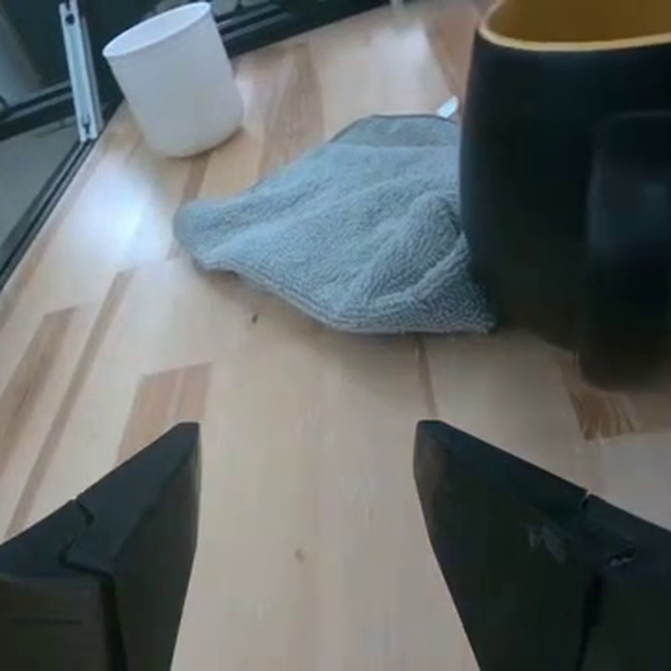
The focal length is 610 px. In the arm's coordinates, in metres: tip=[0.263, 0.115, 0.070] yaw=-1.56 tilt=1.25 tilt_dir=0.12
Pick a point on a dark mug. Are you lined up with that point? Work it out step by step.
Dark mug: at (651, 159)
Going straight down, the gripper lands at: (393, 651)
Error right in the image: about 0.085 m
Error up in the image: about 0.057 m
Image right, in the arm's axes = (cos(yaw), sin(yaw)) = (cos(-1.56), sin(-1.56)) = (0.011, -1.000)
Image up, in the arm's axes = (-sin(yaw), cos(yaw)) = (1.000, 0.011)
Move = error right * image right + error up * image up = 0.085 * (0.011, -1.000) + 0.057 * (1.000, 0.011) = (0.058, -0.084) m
New position = tip + move = (0.263, 0.115) + (0.058, -0.084) = (0.321, 0.031) m
Length of the move = sqrt(0.058^2 + (-0.084)^2) = 0.102 m
Lined up (within 0.02 m)? 0.102 >= 0.02, so no
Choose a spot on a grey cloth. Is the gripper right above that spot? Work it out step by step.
Grey cloth: at (342, 235)
Going straight down, the gripper lands at: (393, 651)
Error right in the image: about 0.012 m, ignoring height (the point only appears left of the landing spot because of the viewpoint)
Error up in the image: about 0.178 m
Image right, in the arm's axes = (cos(yaw), sin(yaw)) = (cos(-1.56), sin(-1.56)) = (0.011, -1.000)
Image up, in the arm's axes = (-sin(yaw), cos(yaw)) = (1.000, 0.011)
Move = error right * image right + error up * image up = 0.012 * (0.011, -1.000) + 0.178 * (1.000, 0.011) = (0.178, -0.010) m
New position = tip + move = (0.263, 0.115) + (0.178, -0.010) = (0.441, 0.105) m
Length of the move = sqrt(0.178^2 + (-0.010)^2) = 0.178 m
Lined up (within 0.02 m)? 0.178 >= 0.02, so no
